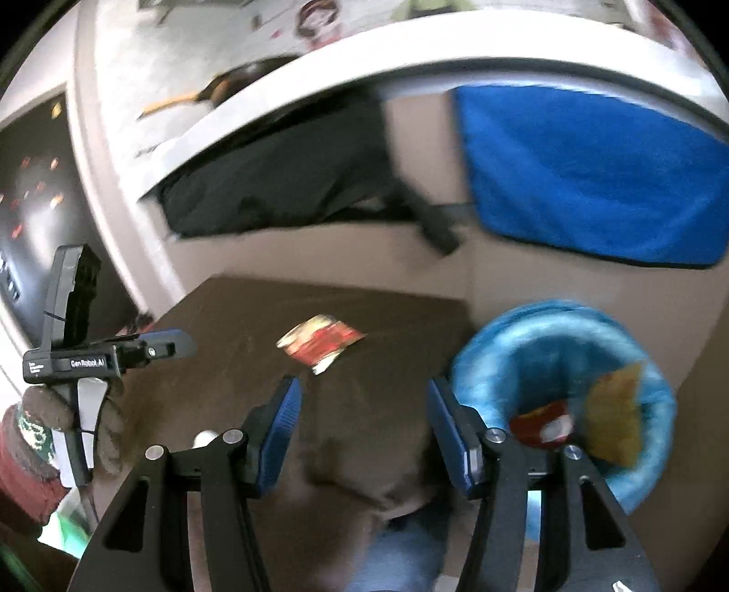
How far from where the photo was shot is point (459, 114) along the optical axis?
0.697 feet

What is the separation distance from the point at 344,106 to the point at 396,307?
0.876 ft

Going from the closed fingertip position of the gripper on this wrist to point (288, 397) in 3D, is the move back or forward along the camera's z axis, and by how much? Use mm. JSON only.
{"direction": "back", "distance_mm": 28}

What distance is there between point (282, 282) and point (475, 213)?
361mm

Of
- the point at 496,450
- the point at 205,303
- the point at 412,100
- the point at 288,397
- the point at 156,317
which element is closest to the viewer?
the point at 496,450

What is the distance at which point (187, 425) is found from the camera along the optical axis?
0.267 m

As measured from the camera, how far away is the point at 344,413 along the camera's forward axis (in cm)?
25.4

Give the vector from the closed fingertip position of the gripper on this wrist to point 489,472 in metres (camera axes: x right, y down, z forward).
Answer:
(0.034, 0.009, -0.066)

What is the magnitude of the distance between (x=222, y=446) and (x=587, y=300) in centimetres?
37.2

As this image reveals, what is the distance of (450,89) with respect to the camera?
208mm

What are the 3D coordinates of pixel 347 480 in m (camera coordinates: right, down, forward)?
(-0.012, 0.139, 0.198)

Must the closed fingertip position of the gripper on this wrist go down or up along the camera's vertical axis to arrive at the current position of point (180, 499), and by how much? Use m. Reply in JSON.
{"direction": "down", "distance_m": 0.019}

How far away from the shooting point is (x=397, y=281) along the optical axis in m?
0.395

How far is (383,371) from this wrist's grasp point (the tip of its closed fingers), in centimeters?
16.2

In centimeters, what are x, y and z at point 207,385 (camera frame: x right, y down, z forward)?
(-20.1, 9.9, 31.8)

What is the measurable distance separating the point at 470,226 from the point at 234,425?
341mm

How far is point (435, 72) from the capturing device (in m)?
0.203

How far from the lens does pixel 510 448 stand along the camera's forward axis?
0.216 feet

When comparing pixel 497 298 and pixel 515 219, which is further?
pixel 497 298

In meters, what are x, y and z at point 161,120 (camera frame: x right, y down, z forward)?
(-0.694, -0.657, 0.617)

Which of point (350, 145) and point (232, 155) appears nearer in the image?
point (350, 145)

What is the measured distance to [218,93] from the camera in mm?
485

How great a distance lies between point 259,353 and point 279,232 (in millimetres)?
213

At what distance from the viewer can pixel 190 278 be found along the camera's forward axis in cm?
76.5

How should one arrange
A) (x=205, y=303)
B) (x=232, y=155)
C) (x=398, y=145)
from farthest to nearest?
(x=205, y=303), (x=232, y=155), (x=398, y=145)

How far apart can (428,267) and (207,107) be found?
1.073 metres
